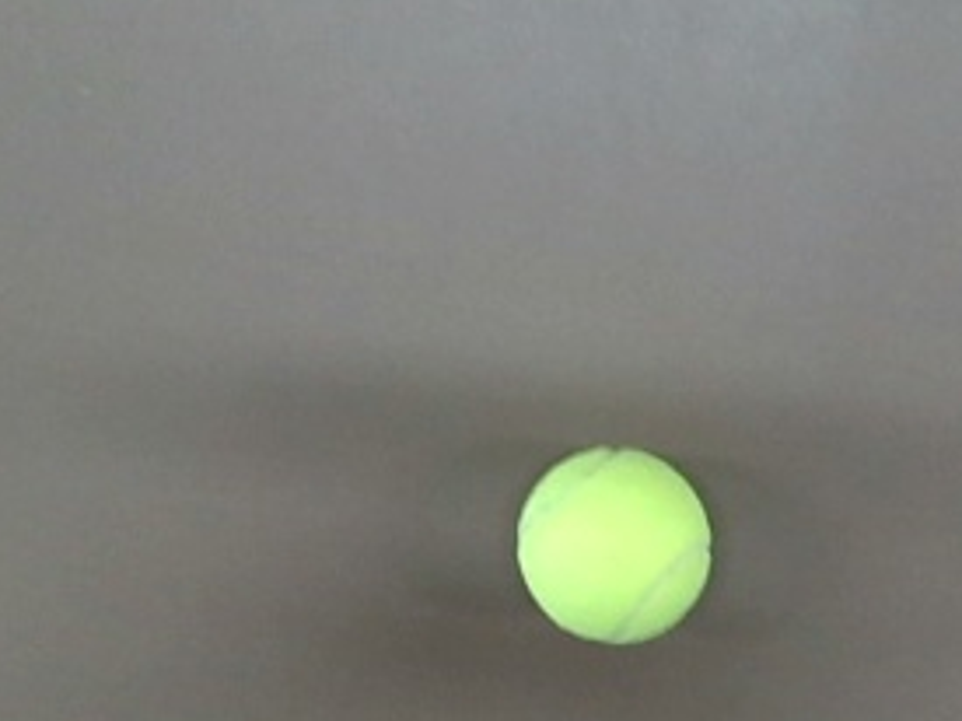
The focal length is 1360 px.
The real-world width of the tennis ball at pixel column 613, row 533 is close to 6.3 centimetres.
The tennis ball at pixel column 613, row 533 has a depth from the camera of 44.5 centimetres.
